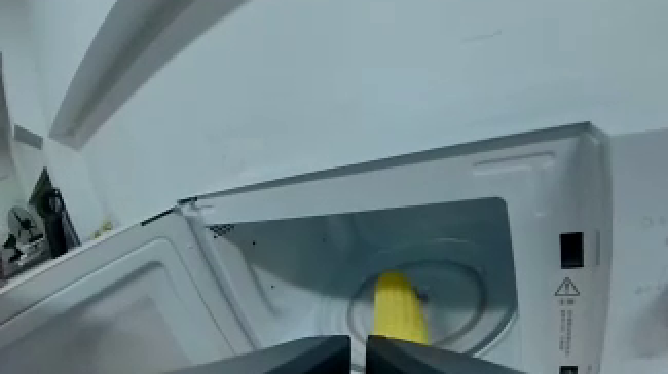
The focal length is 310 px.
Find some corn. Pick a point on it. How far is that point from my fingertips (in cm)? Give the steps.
Where the fingertips would meet: at (341, 336), depth ≈ 10.7 cm
Corn: at (399, 307), depth ≈ 30.2 cm
Forward = object depth - fingertip depth = 30.2 - 10.7 = 19.5 cm
Right of the fingertips ≈ 4.7 cm
Down from the fingertips ≈ 6.5 cm
Total distance = sqrt(forward^2 + right^2 + down^2) = sqrt(19.5^2 + 4.7^2 + 6.5^2) = 21.1 cm
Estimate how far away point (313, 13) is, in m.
0.56
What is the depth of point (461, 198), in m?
0.17
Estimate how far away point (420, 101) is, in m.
0.53
